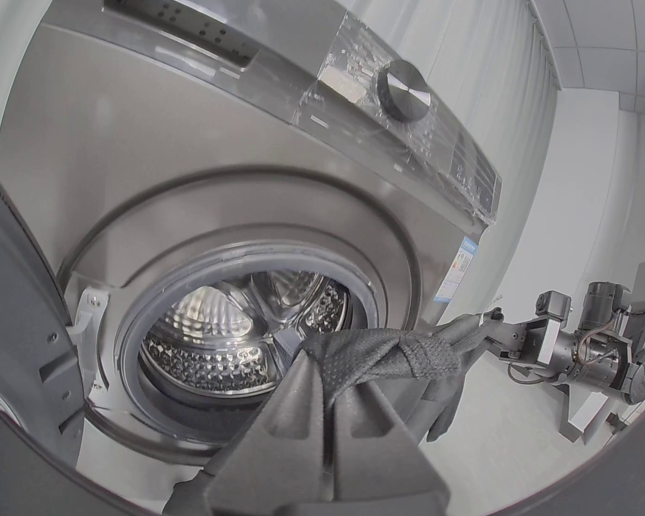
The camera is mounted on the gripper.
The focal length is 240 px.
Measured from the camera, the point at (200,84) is 12.8cm away.
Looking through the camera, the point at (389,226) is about 27.2cm away.
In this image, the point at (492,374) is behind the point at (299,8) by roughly 151.6cm.
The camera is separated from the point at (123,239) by 15.9cm.
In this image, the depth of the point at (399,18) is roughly 59.3cm.
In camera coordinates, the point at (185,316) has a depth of 51.0cm.
